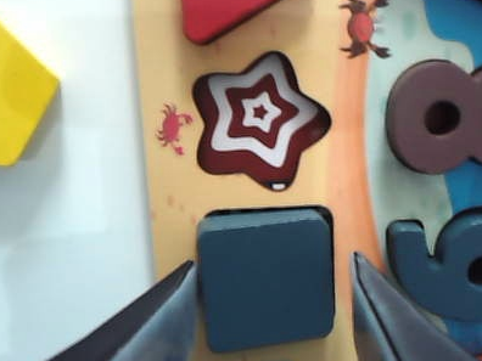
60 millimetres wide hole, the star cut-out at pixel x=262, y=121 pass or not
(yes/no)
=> yes
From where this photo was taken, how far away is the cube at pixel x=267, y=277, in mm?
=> about 123 millimetres
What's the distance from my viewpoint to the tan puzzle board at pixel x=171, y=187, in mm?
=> about 141 millimetres
